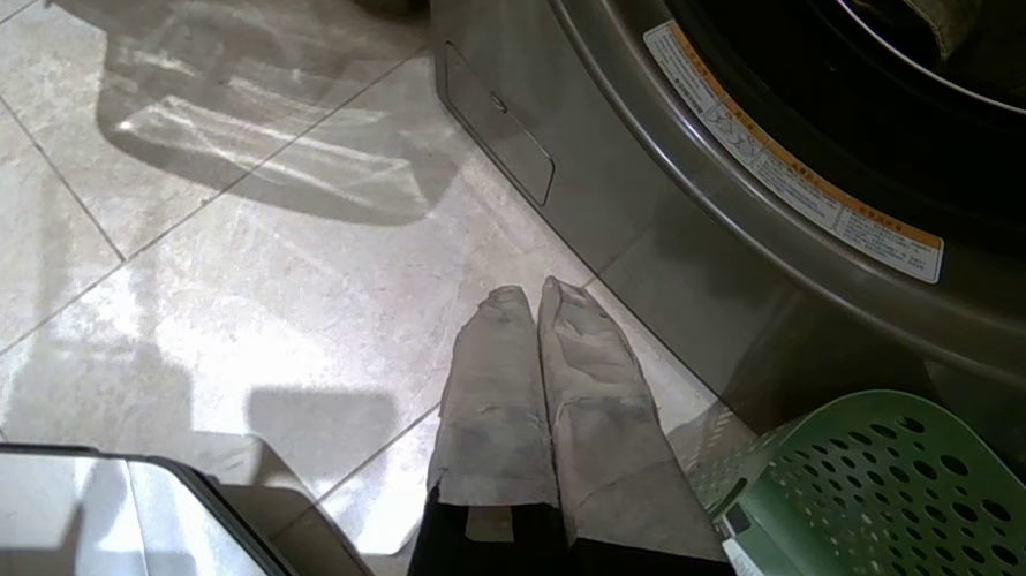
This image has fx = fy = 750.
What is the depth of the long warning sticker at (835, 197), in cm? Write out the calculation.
True size ≈ 23.6 cm
Edges: (647, 45), (937, 280)
Size in pixels = √((937 − 647)² + (280 − 45)²) = 373 px
Distance from the camera = focal length × true size ÷ size in pixels = 750 × 23.6 ÷ 373 = 47.5 cm
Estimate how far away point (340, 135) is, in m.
0.84
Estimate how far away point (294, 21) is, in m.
0.87
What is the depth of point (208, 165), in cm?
82.7
